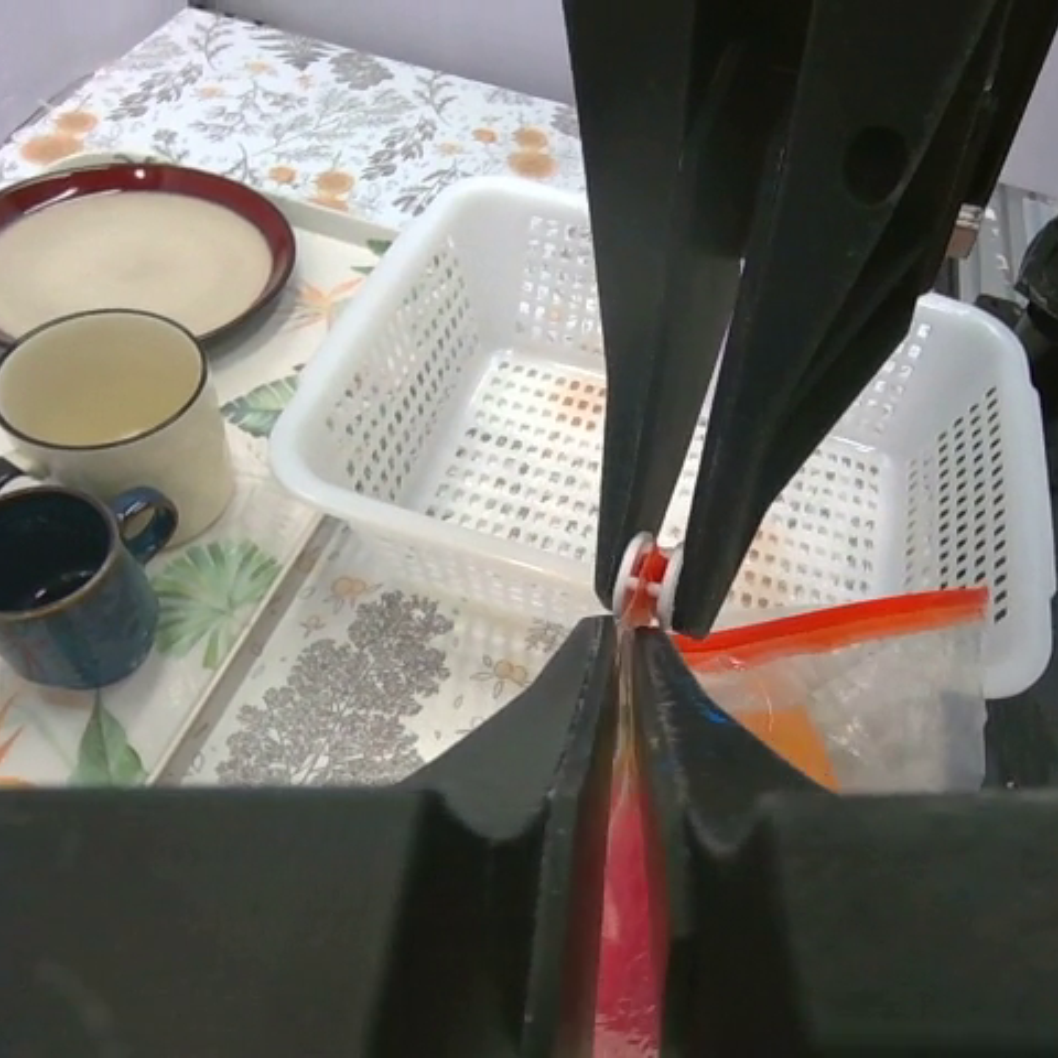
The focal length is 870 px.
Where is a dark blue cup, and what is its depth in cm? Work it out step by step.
Pixel: (42, 563)
Edges: (59, 488), (59, 686)
Size in pixels = 686 - 488 = 198 px
Actual size ≈ 8.7 cm
Depth = focal length × actual size / size in pixels = 870 × 8.7 / 198 = 38.2 cm
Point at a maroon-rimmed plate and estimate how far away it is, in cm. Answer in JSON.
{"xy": [179, 243], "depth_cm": 56.3}
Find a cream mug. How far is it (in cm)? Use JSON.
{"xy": [102, 397], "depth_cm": 40.6}
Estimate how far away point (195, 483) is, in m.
0.414
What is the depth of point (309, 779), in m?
0.388
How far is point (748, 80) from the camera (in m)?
0.114
